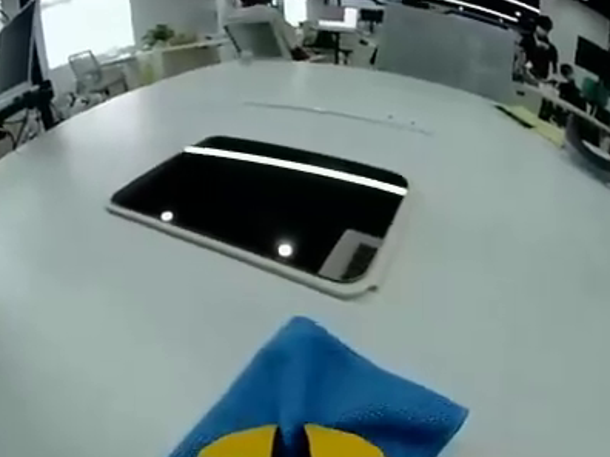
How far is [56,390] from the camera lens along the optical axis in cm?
11.5

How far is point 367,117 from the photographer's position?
462mm

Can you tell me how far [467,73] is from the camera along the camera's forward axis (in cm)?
86.9

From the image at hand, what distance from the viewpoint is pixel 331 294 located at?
0.18 metres

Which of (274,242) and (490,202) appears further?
(490,202)

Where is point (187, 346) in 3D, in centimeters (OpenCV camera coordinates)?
(-5.8, 5.8, 14.7)

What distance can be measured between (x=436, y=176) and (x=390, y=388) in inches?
10.01

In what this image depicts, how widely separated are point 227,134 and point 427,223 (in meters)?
0.26

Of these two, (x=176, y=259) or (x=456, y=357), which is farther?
(x=176, y=259)

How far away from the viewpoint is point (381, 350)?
15.1cm

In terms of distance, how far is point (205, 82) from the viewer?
720 mm

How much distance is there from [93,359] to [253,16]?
1.93 meters

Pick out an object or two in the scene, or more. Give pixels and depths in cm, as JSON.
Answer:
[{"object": "blue cleaning cloth", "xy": [324, 385], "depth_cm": 11.7}]

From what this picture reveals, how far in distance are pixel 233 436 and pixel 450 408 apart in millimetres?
80

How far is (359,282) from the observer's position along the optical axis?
7.14 inches

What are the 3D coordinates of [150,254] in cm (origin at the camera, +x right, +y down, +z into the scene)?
(-10.5, 1.5, 20.3)

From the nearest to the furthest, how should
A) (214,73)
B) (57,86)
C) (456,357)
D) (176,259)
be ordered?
(456,357), (176,259), (214,73), (57,86)

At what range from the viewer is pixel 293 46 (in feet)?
5.68
